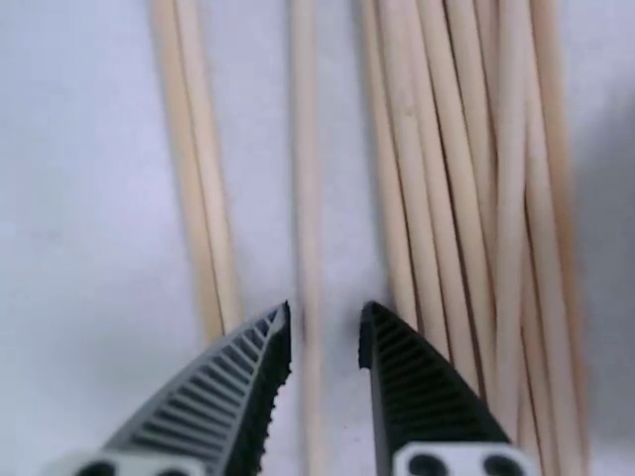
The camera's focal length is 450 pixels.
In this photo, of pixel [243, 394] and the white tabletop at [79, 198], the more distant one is the white tabletop at [79, 198].
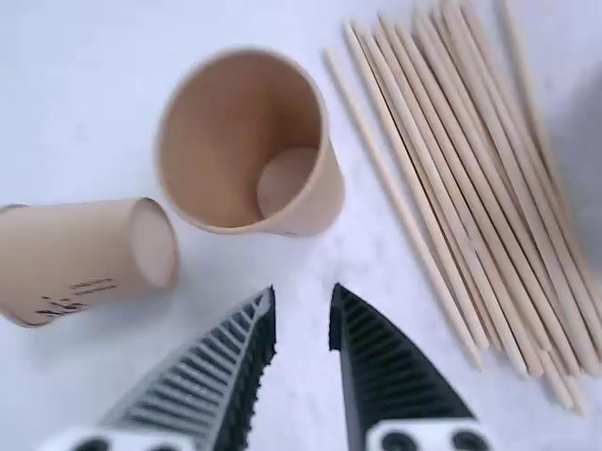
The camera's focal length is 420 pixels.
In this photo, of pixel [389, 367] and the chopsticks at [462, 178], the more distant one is the chopsticks at [462, 178].
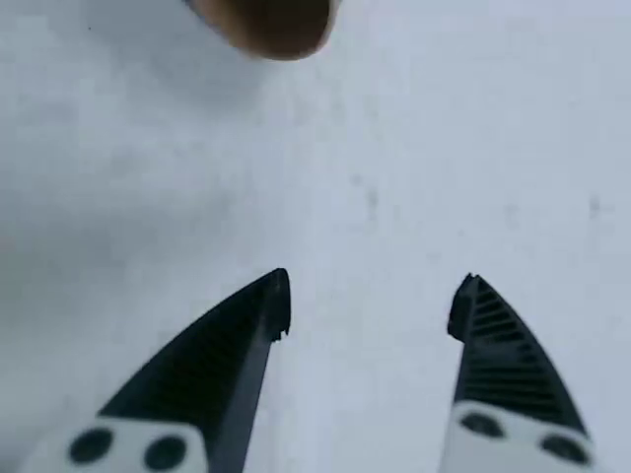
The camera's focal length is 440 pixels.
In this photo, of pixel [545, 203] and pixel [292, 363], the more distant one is pixel [545, 203].
